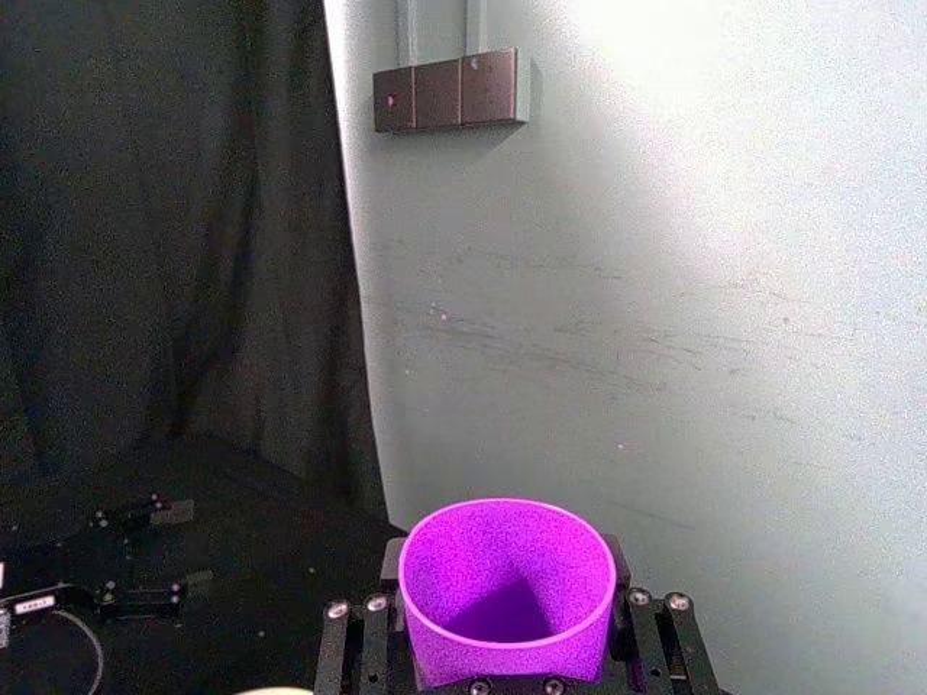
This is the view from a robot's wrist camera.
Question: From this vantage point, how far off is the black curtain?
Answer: The black curtain sits about 34 inches away.

